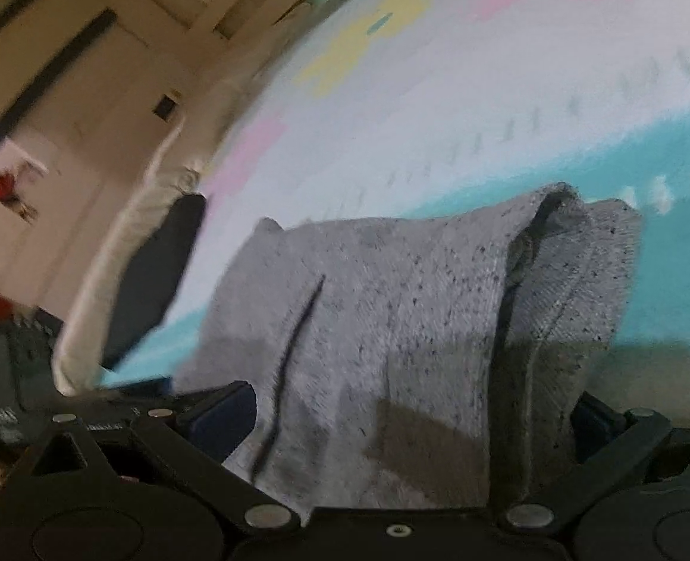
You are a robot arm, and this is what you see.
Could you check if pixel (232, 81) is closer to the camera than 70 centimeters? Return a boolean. False
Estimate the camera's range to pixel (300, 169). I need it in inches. 18.2 inches.
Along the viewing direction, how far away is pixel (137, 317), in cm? 64.5 centimeters.
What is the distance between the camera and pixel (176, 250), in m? 0.662 meters.
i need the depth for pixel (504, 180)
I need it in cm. 21.5 centimeters.
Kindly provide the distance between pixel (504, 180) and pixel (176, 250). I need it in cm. 56.3 centimeters.
